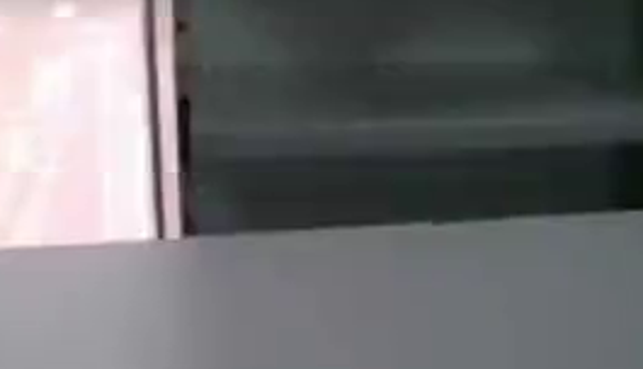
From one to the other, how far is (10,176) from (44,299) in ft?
4.160

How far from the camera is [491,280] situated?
0.493 meters

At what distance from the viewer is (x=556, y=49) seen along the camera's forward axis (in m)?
1.587

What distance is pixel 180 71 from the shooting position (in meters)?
0.949

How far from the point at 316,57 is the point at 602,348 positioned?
3.650 feet

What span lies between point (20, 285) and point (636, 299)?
36.2 cm

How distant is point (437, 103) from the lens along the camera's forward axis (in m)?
1.265

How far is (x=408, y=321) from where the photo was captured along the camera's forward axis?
1.426 feet

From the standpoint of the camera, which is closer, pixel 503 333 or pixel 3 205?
pixel 503 333

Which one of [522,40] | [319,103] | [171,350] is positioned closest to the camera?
[171,350]

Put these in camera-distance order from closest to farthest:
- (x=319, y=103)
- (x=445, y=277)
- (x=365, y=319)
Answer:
(x=365, y=319)
(x=445, y=277)
(x=319, y=103)

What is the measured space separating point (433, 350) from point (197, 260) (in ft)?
0.566

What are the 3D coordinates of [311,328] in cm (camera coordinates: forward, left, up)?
(42.4, 0.6, -7.8)

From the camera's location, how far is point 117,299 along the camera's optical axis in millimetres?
447

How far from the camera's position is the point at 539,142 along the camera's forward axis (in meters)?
1.194

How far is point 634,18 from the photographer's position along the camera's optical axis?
160.4 cm

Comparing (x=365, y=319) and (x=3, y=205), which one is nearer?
(x=365, y=319)

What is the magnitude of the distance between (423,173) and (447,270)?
106.1 centimetres

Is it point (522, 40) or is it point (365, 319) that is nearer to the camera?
point (365, 319)

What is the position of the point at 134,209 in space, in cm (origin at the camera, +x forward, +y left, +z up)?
(168.9, 39.9, -5.7)

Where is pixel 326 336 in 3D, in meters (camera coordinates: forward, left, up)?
(0.416, -0.002, -0.080)

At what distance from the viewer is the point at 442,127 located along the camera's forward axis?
45.51 inches

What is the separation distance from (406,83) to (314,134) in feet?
1.085
